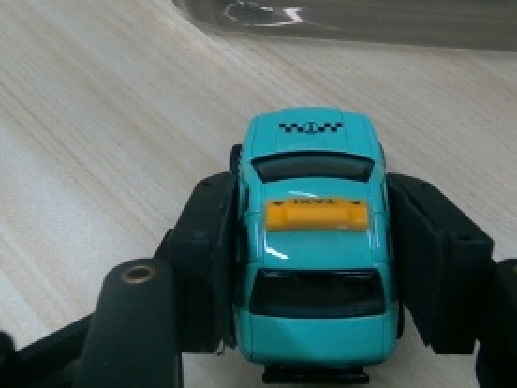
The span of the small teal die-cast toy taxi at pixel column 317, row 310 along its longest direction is 56 millimetres.
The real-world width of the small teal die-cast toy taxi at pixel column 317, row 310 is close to 29 millimetres.
